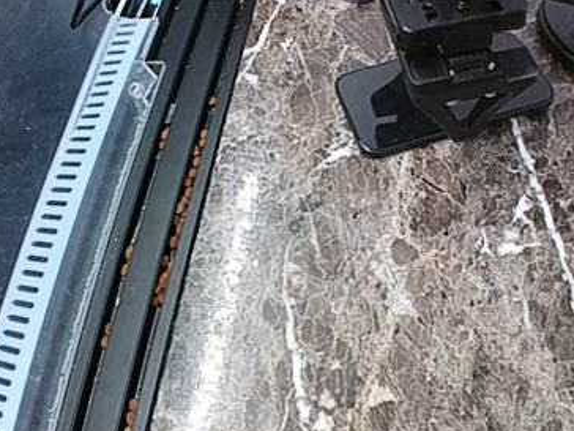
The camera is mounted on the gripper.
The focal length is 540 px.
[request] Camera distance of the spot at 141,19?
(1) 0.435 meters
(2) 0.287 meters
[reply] (1)
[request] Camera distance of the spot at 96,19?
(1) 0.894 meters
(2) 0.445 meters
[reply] (2)
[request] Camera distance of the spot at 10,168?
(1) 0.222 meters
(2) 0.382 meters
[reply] (2)
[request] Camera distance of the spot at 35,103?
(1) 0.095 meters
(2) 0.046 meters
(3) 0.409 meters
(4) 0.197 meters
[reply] (3)
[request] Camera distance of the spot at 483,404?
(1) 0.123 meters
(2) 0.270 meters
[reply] (2)
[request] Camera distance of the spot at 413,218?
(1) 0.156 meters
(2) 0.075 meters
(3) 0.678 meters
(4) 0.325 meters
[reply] (4)
